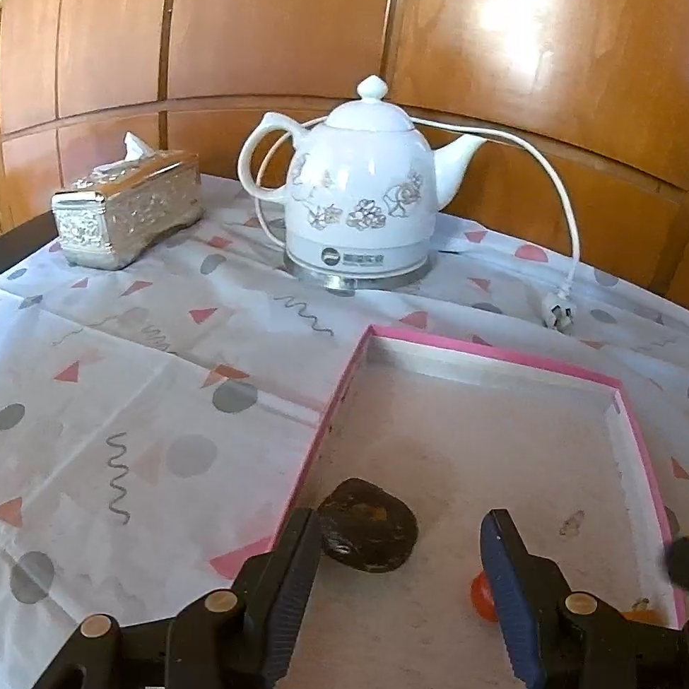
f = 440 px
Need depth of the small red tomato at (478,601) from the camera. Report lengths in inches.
6.7
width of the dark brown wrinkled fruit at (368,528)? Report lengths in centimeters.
4.4
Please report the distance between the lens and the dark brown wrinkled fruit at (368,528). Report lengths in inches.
7.0
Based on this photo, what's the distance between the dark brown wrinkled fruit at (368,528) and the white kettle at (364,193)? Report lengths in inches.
10.9
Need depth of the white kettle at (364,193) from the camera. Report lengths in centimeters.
33.5
